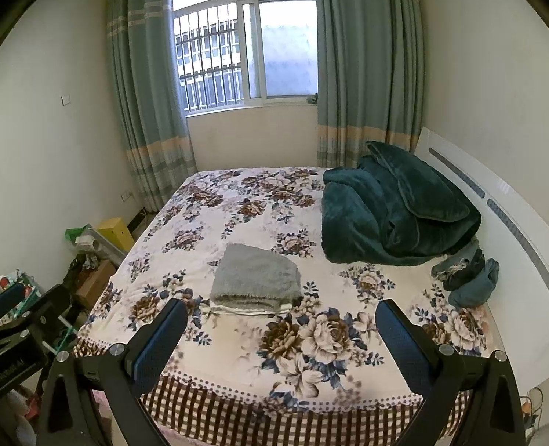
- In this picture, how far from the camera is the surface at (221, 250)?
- 105.9cm
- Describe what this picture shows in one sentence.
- A robot's or hand-held gripper's black fingers reach toward a bed with a floral cover, on which lie a folded grey cloth, a bunched-up dark green blanket and a smaller crumpled cloth, with a curtained window behind.
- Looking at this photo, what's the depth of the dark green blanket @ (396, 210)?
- 89.7cm
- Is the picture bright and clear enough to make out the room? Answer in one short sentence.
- Yes, the room is well lit and mostly in clear focus.
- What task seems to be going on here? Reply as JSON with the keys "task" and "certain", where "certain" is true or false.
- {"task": "possibly folding or tidying cloth items on a bed", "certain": false}
